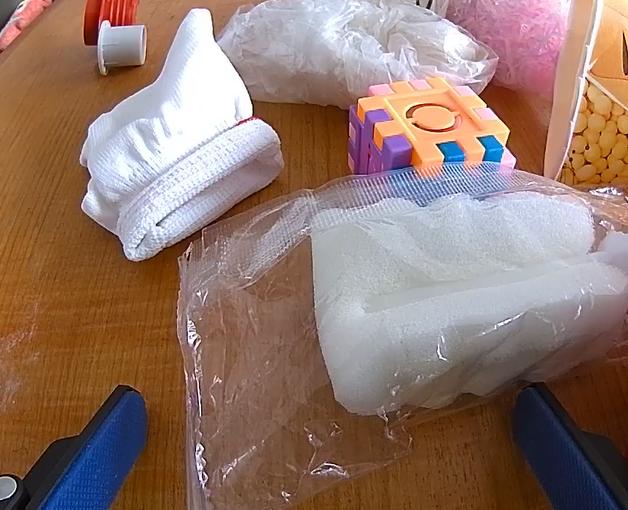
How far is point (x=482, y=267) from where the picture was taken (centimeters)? Around 9.5 centimeters.
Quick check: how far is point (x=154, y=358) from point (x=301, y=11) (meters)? About 0.144 meters, straight-line.
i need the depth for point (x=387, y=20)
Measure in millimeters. 163 millimeters, roughly.
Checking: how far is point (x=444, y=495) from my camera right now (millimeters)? 101 millimeters from the camera.
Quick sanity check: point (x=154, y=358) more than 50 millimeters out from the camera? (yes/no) Yes
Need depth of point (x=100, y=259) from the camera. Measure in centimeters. Around 14.9 centimeters.
